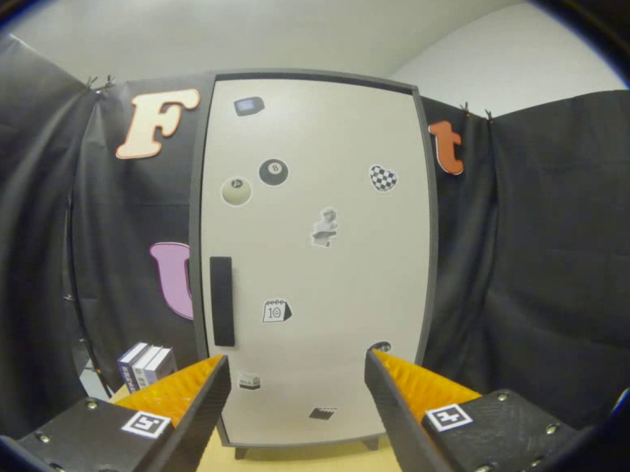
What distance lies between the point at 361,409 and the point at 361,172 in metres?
0.514

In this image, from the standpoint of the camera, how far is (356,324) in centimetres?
41.0

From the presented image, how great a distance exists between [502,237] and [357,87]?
111.6cm

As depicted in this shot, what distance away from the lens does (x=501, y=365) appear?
3.003ft

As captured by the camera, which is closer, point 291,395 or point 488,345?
point 291,395

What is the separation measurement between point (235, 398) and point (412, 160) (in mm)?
585

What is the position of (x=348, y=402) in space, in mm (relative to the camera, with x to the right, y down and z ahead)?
(72, 365, 414)

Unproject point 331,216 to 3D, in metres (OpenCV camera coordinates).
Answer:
(0.026, -0.035, 0.404)

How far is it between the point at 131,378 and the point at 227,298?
1.629 feet

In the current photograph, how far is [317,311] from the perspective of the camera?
1.315ft

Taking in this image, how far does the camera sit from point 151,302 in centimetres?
79.7

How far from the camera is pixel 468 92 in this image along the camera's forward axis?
1.340 m

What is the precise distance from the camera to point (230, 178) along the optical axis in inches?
15.07

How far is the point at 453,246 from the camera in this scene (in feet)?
3.589

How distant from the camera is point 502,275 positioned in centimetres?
105.1

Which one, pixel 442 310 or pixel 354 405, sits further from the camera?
pixel 442 310
